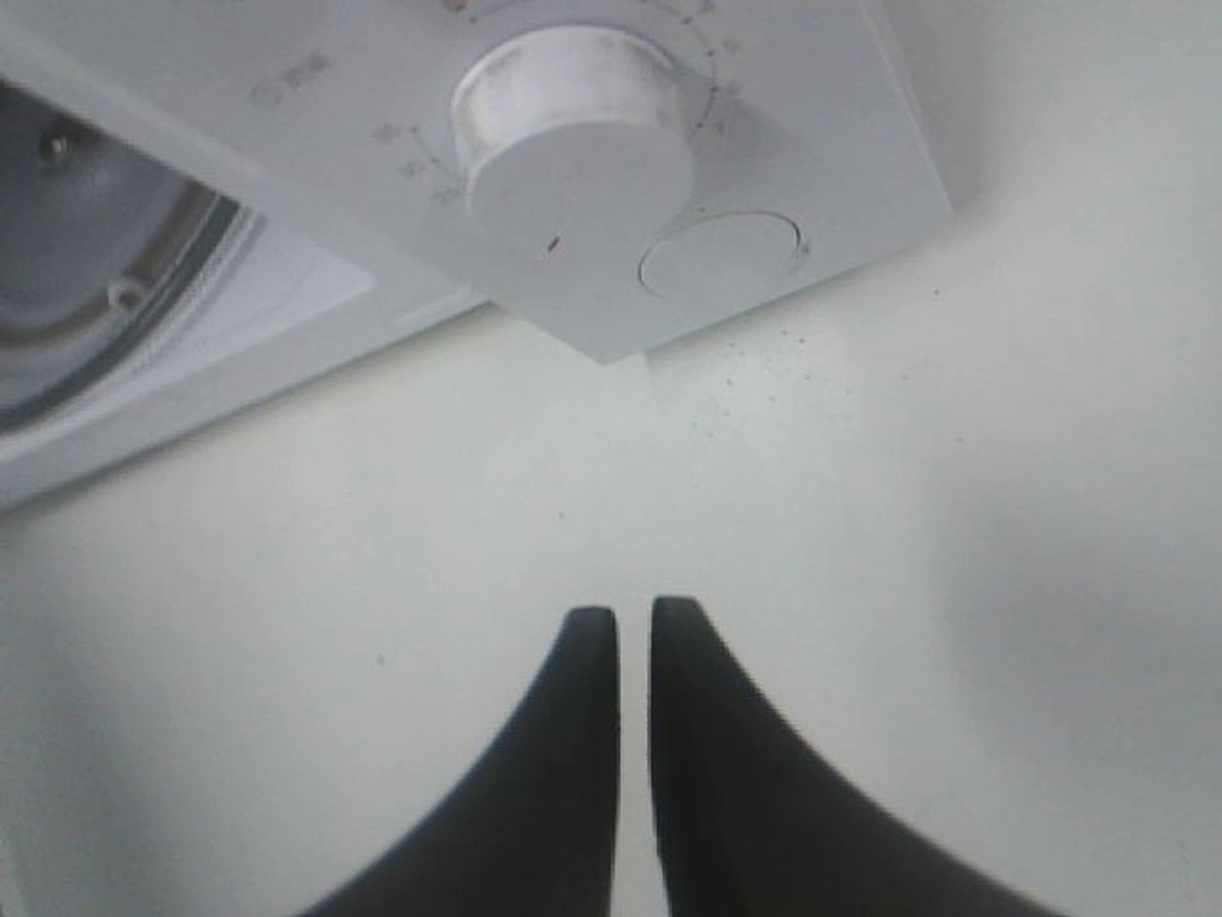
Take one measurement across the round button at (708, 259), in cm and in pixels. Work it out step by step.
Physical span ≈ 3.4 cm
Edges: (642, 278), (797, 234)
Apparent span = √((797 - 642)² + (278 - 234)²) = 161 px
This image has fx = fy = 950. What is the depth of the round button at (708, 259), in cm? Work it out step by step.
Depth = focal length · physical span / apparent span = 950 · 3.4 / 161 = 20.1 cm
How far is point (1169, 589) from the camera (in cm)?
19.3
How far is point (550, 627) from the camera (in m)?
0.242
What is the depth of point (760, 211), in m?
0.194
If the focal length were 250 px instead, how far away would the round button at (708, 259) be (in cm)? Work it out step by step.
Depth = focal length · physical span / apparent span = 250 · 3.4 / 161 = 5.3 cm
